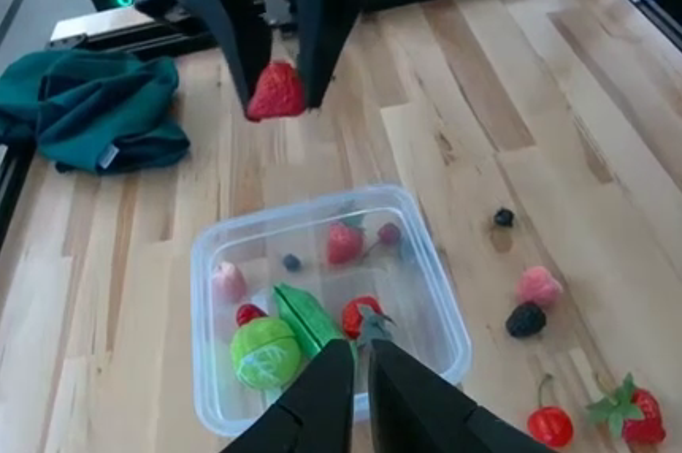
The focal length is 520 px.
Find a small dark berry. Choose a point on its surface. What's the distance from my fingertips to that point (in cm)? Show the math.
Where the fingertips would meet: at (368, 366), depth: about 11.0 cm
Small dark berry: at (527, 320), depth: about 36.7 cm
Forward = object depth - fingertip depth = 36.7 - 11.0 = 25.7 cm
Right of the fingertips: about 13.8 cm
Down from the fingertips: about 1.2 cm
Distance = sqrt(forward^2 + right^2 + down^2) = sqrt(25.7^2 + 13.8^2 + 1.2^2) = 29.2 cm
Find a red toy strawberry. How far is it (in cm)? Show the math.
Pixel: (628, 412)
Edge pixels: (612, 433), (656, 399)
Apparent size = sqrt((656 - 612)^2 + (433 - 399)^2) = 56 px
Actual size: about 3.4 cm
Depth = focal length * actual size / apparent size = 520 * 3.4 / 56 = 31.6 cm
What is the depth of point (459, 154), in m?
0.506
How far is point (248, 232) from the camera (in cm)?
46.5
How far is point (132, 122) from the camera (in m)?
0.563
